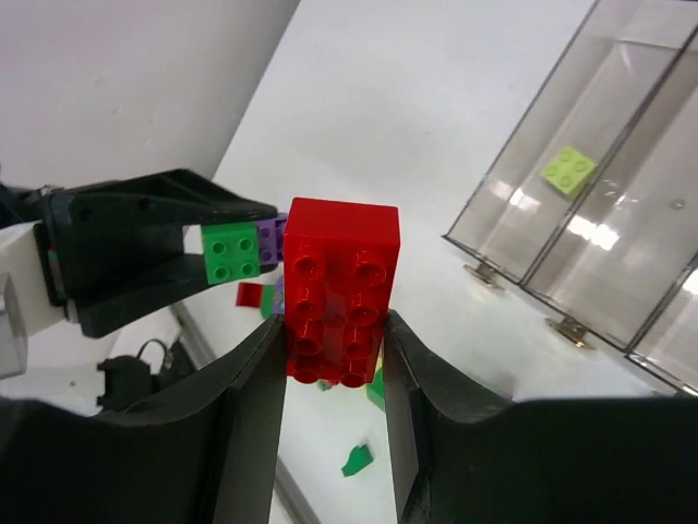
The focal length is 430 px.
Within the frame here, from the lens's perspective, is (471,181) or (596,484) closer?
(596,484)

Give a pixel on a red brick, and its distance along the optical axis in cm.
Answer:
[338,289], 12.7 cm

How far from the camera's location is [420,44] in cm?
51.8

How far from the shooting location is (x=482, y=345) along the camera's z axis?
1.293 ft

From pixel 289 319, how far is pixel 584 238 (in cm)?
30.8

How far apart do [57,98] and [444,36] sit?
0.579 meters

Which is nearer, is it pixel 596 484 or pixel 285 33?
pixel 596 484

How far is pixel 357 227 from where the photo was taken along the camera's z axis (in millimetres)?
121

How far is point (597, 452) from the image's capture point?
31 mm

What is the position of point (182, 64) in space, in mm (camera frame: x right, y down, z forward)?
(-290, -344, 735)

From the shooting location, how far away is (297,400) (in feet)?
1.747

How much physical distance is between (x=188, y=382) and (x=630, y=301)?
0.341m

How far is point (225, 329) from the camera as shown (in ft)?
2.178

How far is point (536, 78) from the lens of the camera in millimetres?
412

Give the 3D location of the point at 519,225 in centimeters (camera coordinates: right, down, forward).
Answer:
(15.4, -3.6, 39.3)

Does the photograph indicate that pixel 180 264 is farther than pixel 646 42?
No

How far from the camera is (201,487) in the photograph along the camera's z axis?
6.3cm

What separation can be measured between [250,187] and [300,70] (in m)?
0.200
